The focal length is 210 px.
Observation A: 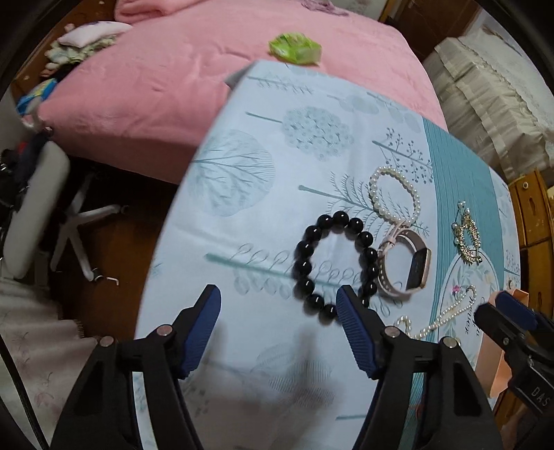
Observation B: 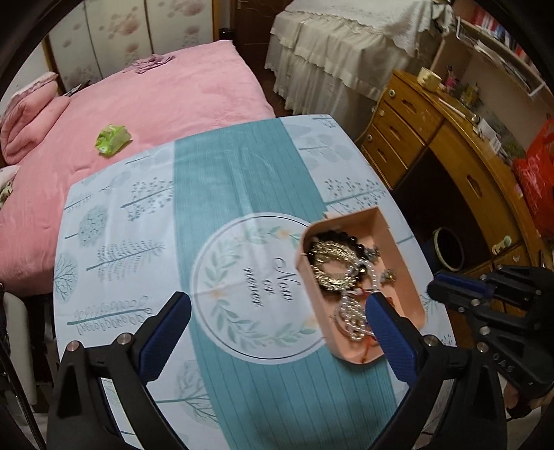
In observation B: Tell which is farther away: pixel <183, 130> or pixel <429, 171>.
Pixel <429, 171>.
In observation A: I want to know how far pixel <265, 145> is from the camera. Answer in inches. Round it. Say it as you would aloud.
Eight inches.
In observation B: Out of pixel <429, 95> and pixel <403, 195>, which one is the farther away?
Pixel <403, 195>.
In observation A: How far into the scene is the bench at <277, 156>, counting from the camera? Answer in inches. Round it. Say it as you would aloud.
Eight inches.
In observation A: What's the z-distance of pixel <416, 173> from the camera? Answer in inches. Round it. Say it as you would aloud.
Nine inches.
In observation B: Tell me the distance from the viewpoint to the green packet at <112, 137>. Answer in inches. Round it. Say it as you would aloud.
Nineteen inches.
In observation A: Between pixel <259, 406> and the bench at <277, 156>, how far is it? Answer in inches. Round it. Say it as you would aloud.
Ten inches.
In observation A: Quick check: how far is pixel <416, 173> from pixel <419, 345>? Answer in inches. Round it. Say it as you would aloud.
Ten inches.
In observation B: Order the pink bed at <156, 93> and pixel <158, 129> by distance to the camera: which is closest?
Pixel <158, 129>.
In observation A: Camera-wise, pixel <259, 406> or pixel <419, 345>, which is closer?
Pixel <419, 345>.
